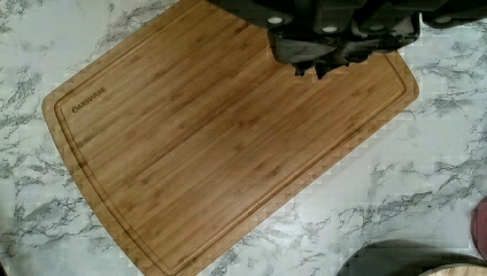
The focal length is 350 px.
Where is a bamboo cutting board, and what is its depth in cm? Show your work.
Pixel: (217, 144)
Edge pixels: (156, 18), (293, 195)
Size in the image = sqrt((293 - 156)**2 + (195 - 18)**2) = 224 px
Real size ~ 29.4 cm
Distance from the camera = focal length * real size / size in the image = 350 * 29.4 / 224 = 45.9 cm
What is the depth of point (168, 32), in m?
0.471
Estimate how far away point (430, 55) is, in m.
0.468
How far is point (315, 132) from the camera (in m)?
0.436
